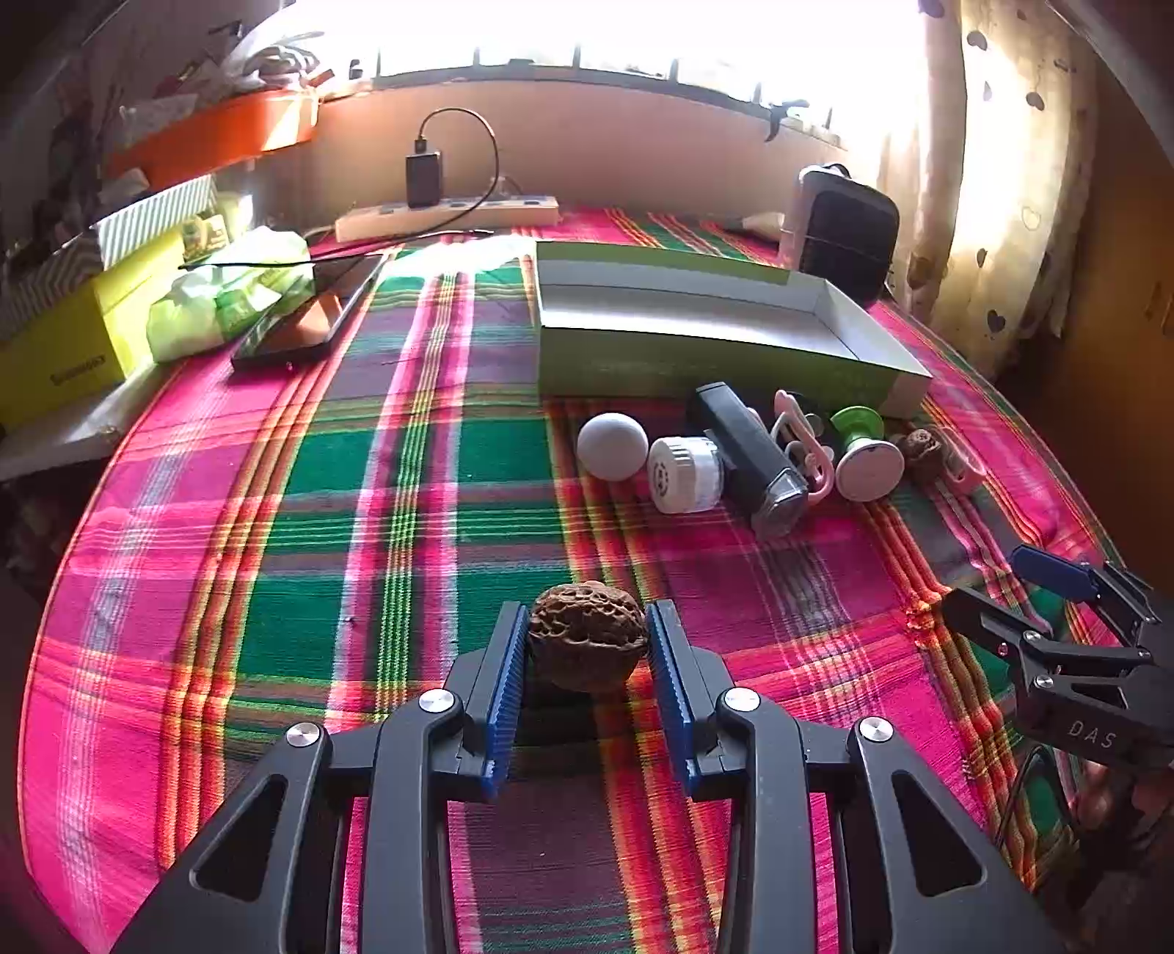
**Question:** From where this photo was taken, how far away is the white ball, in centimeters?
**Answer:** approximately 16.2 cm

**Question:** Give me the direct distance from the black torch at (x=748, y=456) to the brown walnut at (x=587, y=635). In centimeters, please.
**Answer:** approximately 9.2 cm

**Question:** Do you know how wide the white ball is, in centimeters?
**Answer:** approximately 2.7 cm

**Question:** Which one is farther, camera-wise: the brown walnut or the phone?
**Answer:** the phone

